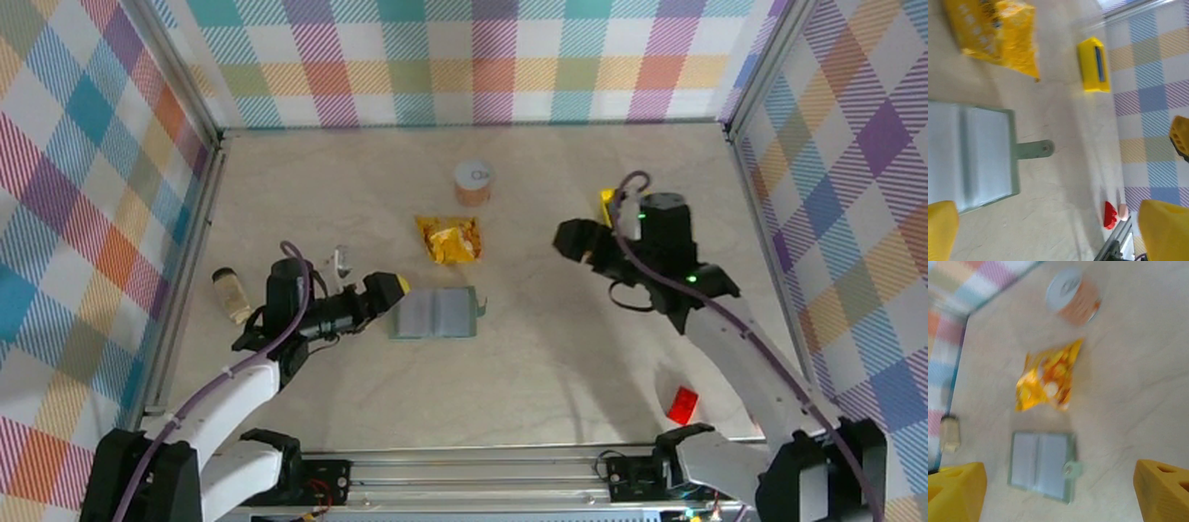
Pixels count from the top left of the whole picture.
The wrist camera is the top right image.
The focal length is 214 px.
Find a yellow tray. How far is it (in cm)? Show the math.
Location: (1086, 65)
Endpoints: (1089, 38), (1097, 91)
Span in pixels = sqrt((1097 - 1089)**2 + (91 - 38)**2) = 54 px
True span ~ 12.4 cm
Depth = focal length * true span / span in pixels = 214 * 12.4 / 54 = 49.1 cm
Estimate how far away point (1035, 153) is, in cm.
26.6
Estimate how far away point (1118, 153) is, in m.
0.719
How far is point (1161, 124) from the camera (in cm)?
73.1
